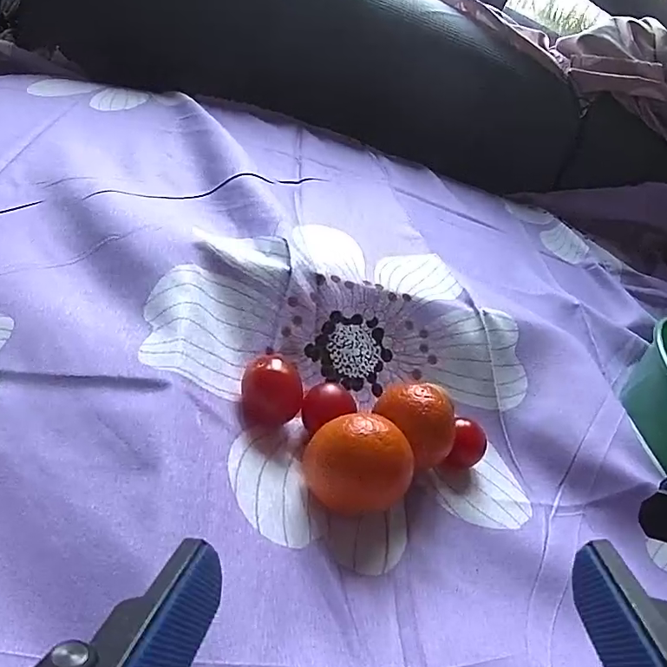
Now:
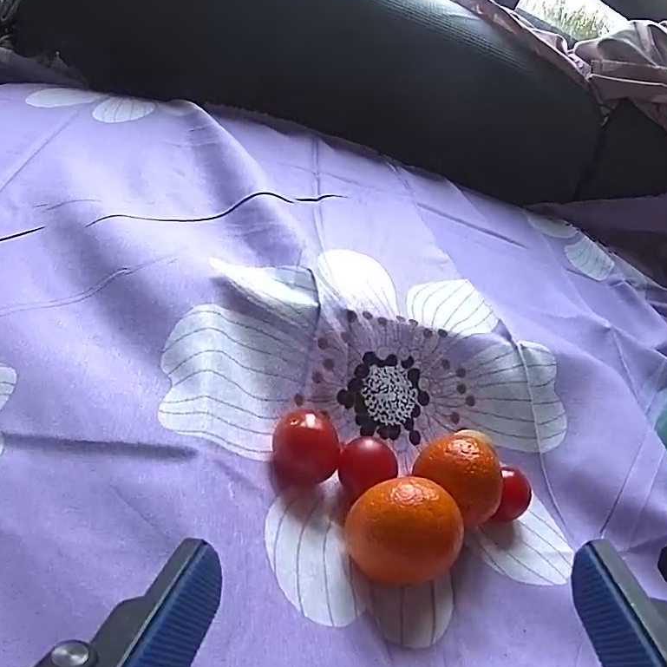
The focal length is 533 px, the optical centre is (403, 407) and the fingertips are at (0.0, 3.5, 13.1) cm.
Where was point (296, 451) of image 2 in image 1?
[262, 392]
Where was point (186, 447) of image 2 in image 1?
[161, 380]
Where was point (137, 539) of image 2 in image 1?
[112, 456]
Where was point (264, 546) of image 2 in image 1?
[226, 470]
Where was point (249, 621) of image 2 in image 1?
[206, 530]
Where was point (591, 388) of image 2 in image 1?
[553, 354]
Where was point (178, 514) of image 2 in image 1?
[149, 434]
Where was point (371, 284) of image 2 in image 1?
[342, 253]
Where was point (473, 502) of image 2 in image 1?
[424, 441]
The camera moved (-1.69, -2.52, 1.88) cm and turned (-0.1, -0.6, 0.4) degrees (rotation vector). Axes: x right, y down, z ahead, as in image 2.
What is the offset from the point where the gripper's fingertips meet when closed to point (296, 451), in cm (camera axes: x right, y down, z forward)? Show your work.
Same point in image 1: (262, 392)
Lens distortion: small
With the camera's turn undone = (262, 392) rotated by (0.1, 0.6, -0.4) degrees = (268, 392)
Disparity in y = 392 - 451 = -59 px
Pixels from centre = 392 - 407 = -15 px
Depth = (focal length * move down - pixels from centre * move ahead) / disparity = (533 * (-2.52) - (-15) * 1.88) / (-59) = (-1343.16 - (-28.2)) / (-59) = -1314.96 / (-59) = 22.3 cm
Right of the camera = (x - centre x) * depth / focal length = (296 - 403) * 22.3 / 533 = -4.5 cm
Down from the camera = (y - centre y) * depth / focal length = (451 - 407) * 22.3 / 533 = 1.8 cm
From the fingertips = (right, down, depth) - fingertips = (-4.5, 1.8, 22.3) - (0.0, 3.5, 13.1) = (-4.5, -1.7, 9.2) cm
Between the fingers? no
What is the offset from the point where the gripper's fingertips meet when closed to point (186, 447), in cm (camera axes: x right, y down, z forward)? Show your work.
Same point in image 1: (161, 380)
Lens distortion: too large to triangulate
Estimated depth ~ 18.0 cm
Right of the camera ~ -7.8 cm
Down from the camera ~ 1.5 cm
From the fingertips = (right, down, depth) - fingertips = (-7.8, 1.5, 18.0) - (0.0, 3.5, 13.1) = (-7.8, -2.0, 4.9) cm
Between the fingers? no
